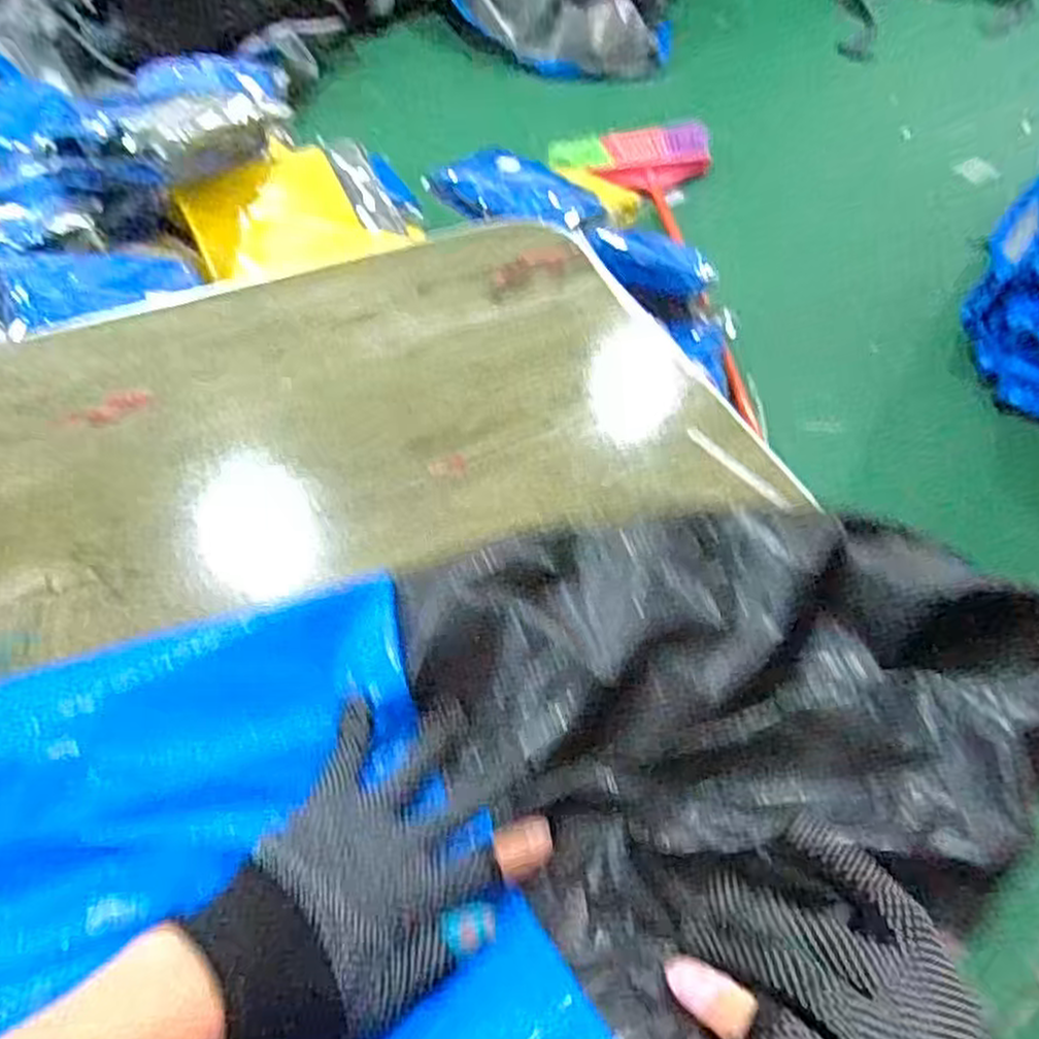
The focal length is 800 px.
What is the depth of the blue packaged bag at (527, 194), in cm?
131.3
